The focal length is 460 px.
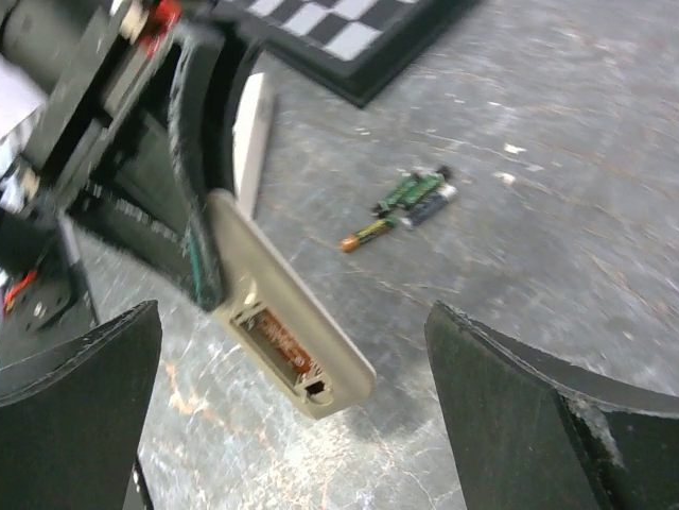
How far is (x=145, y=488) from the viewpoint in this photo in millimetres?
311

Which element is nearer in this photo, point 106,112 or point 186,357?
point 106,112

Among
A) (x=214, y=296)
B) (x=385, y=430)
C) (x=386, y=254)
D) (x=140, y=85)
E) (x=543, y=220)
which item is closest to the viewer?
(x=140, y=85)

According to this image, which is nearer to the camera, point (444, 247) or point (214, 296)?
point (214, 296)

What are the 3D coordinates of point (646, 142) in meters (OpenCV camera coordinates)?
(0.190, -0.070, 0.302)

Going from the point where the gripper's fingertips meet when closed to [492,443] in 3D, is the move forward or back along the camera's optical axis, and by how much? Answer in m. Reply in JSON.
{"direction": "back", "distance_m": 0.047}

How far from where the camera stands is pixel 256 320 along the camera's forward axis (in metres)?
0.22

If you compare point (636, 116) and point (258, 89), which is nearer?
point (636, 116)

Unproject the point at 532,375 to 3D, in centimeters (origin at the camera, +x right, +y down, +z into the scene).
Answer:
(3.6, 2.3, 8.9)

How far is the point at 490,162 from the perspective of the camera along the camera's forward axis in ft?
1.10

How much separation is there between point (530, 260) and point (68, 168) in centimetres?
25.8

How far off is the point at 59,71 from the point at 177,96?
5.2cm

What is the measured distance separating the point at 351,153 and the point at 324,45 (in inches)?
4.14

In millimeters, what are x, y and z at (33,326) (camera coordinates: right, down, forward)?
(-297, 70, 418)

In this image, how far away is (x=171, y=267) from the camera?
20.6 cm

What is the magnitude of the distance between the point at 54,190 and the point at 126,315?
97mm

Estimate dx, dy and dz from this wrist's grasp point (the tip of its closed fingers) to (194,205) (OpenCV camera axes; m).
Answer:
(-0.045, -0.038, 0.039)

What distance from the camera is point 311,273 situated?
34.4 centimetres

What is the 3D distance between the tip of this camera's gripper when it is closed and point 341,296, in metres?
0.18

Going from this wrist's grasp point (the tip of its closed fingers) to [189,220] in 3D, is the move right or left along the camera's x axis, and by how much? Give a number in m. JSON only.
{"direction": "left", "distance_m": 0.049}

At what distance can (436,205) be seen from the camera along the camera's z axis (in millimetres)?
329

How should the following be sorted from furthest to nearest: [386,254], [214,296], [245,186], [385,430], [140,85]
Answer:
[245,186], [386,254], [385,430], [214,296], [140,85]

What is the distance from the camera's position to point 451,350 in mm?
127

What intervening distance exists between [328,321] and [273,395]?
0.373 ft

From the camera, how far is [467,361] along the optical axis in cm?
11.6

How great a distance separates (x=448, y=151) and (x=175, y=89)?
24.0cm

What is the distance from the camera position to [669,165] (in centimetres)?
29.0
